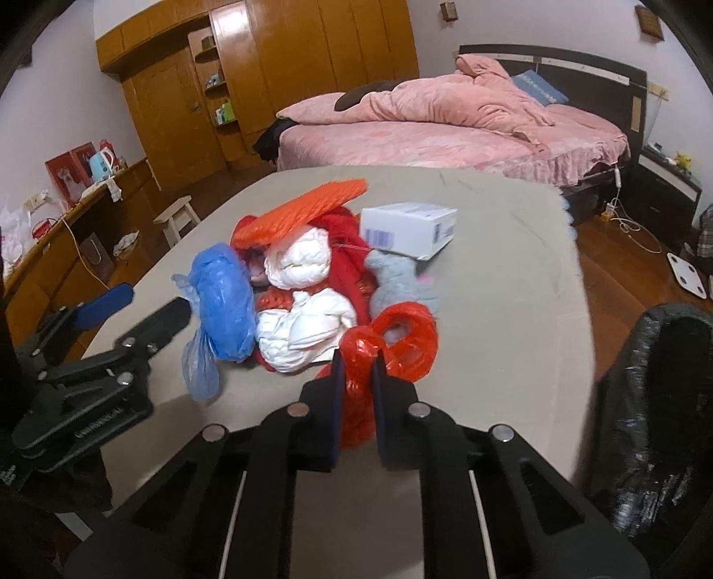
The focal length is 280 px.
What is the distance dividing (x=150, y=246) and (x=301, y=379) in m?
1.873

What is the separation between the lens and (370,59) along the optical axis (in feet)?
7.634

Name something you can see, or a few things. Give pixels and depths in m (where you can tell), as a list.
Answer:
- black bag (669, 400)
- orange ridged sheet (302, 209): 0.211 m
- red plastic bag (392, 338)
- white box (408, 229): 0.187 m

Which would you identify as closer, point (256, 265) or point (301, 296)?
point (301, 296)

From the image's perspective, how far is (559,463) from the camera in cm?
10.2

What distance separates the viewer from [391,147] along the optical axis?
68.1 centimetres

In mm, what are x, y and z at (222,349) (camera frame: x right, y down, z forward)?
(-88, 37, 160)

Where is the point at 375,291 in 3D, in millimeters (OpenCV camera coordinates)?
(12, -1, 183)

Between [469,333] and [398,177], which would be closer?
[469,333]

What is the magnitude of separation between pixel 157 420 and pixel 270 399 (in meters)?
0.114

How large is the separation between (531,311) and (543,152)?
861 mm

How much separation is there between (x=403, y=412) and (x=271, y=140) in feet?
5.992

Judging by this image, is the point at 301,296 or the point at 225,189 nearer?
the point at 301,296

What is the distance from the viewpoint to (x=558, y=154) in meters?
0.708

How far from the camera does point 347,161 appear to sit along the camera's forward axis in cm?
65.2

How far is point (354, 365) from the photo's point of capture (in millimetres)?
115

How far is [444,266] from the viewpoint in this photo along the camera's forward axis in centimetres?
24.0

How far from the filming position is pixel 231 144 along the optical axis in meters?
2.603
